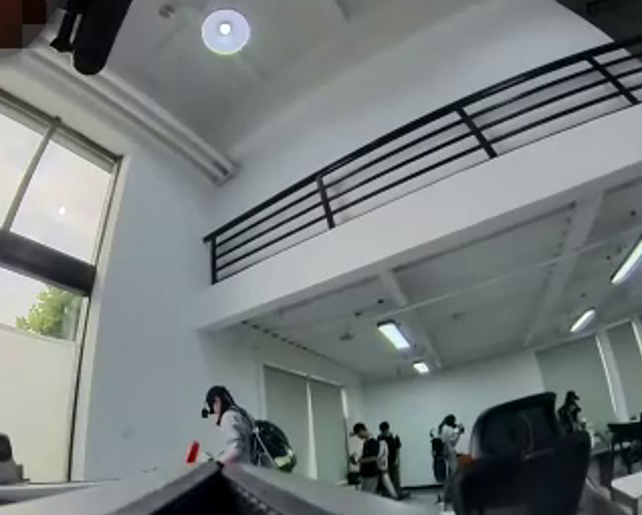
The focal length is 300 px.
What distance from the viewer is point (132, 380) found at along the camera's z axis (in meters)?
1.945

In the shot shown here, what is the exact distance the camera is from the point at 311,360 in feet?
14.654

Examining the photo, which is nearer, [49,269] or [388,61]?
[49,269]

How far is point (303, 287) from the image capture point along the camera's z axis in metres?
2.476

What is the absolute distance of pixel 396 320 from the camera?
333.4cm

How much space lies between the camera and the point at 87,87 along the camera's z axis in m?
2.360

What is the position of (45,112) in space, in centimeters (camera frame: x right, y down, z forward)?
(-270.1, -170.8, 230.2)

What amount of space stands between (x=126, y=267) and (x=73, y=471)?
176.5 centimetres

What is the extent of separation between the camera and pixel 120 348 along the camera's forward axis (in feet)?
6.489

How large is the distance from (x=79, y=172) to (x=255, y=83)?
2.162 meters

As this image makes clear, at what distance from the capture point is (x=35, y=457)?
1.205 meters

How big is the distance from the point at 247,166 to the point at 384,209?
2.049 metres

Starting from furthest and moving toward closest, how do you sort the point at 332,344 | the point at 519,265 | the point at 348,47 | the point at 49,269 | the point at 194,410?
the point at 332,344
the point at 348,47
the point at 519,265
the point at 194,410
the point at 49,269

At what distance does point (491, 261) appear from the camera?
2834 millimetres

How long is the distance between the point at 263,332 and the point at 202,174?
7.385ft

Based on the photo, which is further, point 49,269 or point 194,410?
point 194,410

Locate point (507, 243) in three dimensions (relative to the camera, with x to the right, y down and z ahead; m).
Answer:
(1.619, -0.164, 2.627)

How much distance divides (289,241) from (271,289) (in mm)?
569

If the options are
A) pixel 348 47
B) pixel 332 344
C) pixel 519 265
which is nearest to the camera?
pixel 519 265

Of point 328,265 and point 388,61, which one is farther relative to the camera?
point 388,61

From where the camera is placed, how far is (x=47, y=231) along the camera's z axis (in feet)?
6.562

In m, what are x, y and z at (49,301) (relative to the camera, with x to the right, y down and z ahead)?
(-2.161, 0.276, 1.823)

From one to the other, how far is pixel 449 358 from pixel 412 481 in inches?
80.09
